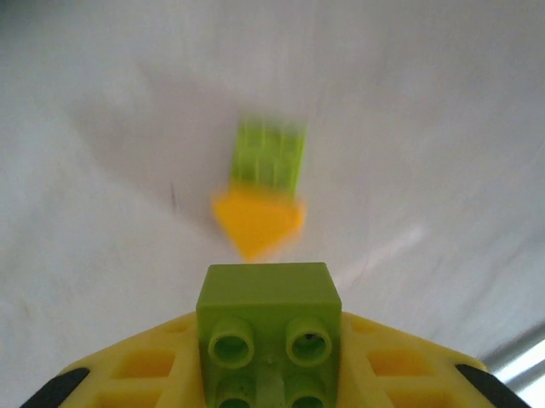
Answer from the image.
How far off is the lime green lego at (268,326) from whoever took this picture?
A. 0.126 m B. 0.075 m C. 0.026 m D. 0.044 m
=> B
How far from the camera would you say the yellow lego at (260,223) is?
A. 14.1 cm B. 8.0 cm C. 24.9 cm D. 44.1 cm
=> A
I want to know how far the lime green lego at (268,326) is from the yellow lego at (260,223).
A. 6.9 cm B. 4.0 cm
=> A
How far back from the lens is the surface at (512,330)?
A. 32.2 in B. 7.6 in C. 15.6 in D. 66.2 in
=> B
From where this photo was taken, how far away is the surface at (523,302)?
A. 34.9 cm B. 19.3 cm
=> B
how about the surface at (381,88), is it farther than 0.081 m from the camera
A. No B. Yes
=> B
